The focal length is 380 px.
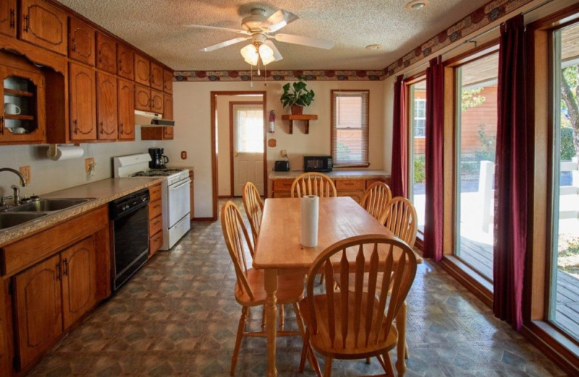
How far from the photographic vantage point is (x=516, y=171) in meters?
2.38

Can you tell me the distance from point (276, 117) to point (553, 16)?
380 cm

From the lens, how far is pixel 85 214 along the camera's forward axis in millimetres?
2600

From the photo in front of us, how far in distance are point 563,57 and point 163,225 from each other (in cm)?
390

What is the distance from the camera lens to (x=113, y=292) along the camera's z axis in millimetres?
3076

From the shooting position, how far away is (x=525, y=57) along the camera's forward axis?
232cm

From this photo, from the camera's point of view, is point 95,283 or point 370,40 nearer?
point 95,283

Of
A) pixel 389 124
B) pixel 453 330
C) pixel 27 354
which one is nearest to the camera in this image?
pixel 27 354

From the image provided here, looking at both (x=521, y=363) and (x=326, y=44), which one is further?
(x=326, y=44)

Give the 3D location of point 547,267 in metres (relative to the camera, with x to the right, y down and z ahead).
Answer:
(1.64, 0.50, 2.39)

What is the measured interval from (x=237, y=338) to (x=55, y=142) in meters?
2.06

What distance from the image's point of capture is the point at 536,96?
2.31m

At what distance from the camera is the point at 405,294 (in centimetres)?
159

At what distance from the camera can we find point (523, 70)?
7.61 feet

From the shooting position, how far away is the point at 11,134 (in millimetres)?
2350

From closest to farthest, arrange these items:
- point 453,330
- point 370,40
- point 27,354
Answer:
point 27,354, point 453,330, point 370,40

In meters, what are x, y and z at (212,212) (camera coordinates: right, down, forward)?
(-1.19, 0.36, 5.77)

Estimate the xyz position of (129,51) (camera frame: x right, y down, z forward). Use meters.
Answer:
(-1.70, -1.45, 3.98)

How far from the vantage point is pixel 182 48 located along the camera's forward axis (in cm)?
411

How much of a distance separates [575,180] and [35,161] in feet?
12.4

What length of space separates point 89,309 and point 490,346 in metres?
2.73

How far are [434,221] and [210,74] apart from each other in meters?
3.71

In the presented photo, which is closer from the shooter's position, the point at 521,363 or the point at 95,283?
the point at 521,363
